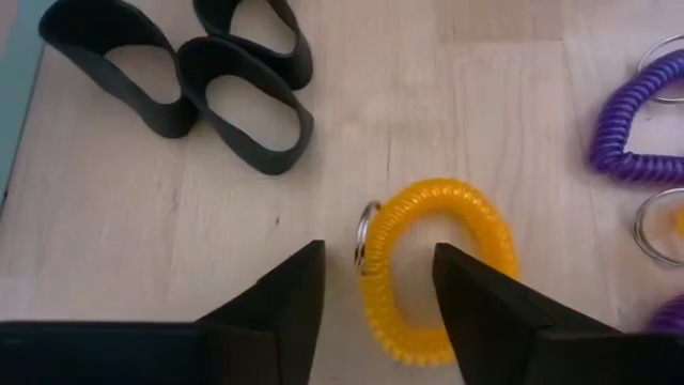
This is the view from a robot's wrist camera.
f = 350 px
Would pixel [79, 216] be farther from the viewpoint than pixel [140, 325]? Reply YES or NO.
YES.
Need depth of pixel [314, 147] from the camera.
It's 129 mm away.
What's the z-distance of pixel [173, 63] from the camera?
Roughly 132 mm from the viewpoint.
